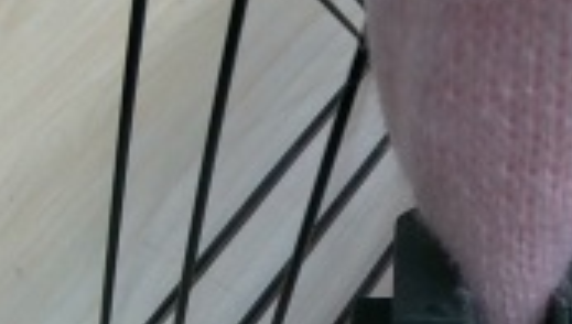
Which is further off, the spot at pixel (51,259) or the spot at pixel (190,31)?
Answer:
the spot at pixel (190,31)
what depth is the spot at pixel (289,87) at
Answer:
about 14 inches
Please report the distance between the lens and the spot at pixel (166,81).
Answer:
about 14 inches
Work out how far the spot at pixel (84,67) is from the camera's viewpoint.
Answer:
about 15 inches
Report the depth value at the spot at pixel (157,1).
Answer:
about 15 inches
